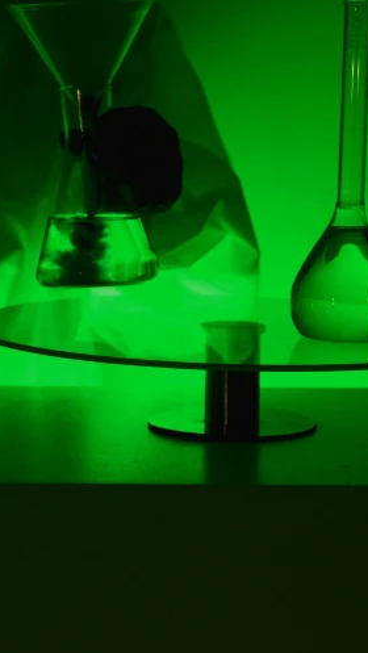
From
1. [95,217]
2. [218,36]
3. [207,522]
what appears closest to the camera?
[207,522]

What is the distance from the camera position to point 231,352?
0.98 m

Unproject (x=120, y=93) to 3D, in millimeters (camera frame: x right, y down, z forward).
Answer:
(-73, -267, 1378)

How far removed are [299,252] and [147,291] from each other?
18cm

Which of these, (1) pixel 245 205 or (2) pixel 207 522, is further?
(1) pixel 245 205

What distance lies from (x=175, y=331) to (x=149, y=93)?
40 cm

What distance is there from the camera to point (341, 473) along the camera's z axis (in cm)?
97

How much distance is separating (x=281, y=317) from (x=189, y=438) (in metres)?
0.17

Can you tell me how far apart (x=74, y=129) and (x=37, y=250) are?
23 cm

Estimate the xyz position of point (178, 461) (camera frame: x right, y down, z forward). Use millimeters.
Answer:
(-5, 112, 1004)

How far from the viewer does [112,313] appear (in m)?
1.17

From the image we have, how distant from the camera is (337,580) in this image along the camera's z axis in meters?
0.94

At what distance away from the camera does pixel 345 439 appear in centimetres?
109

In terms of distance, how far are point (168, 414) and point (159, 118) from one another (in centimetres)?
31

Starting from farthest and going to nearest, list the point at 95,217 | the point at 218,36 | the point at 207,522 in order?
the point at 218,36
the point at 95,217
the point at 207,522

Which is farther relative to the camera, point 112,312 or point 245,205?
point 245,205

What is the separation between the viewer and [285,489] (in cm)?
93

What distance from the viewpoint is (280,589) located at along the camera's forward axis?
943 mm

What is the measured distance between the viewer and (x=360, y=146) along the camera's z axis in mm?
1053

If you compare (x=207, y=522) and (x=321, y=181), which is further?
(x=321, y=181)

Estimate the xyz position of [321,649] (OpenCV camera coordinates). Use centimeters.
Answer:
(11, 25, 94)

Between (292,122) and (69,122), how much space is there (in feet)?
0.96

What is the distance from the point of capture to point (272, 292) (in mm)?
1399
